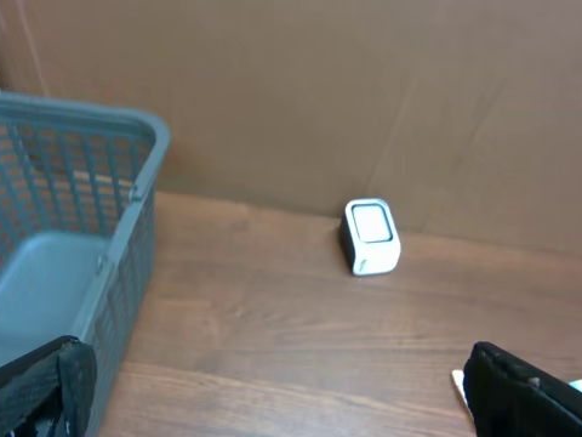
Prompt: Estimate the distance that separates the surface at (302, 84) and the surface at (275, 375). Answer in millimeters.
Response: I get 463 millimeters.

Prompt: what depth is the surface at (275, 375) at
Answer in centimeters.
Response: Roughly 59.3 centimeters from the viewpoint.

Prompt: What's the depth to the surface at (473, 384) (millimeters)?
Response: Maybe 94 millimeters.

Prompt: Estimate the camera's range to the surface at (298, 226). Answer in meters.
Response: About 0.819 meters.

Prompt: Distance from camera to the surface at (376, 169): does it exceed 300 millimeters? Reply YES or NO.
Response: YES.

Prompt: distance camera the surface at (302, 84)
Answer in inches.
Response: Around 25.6 inches.

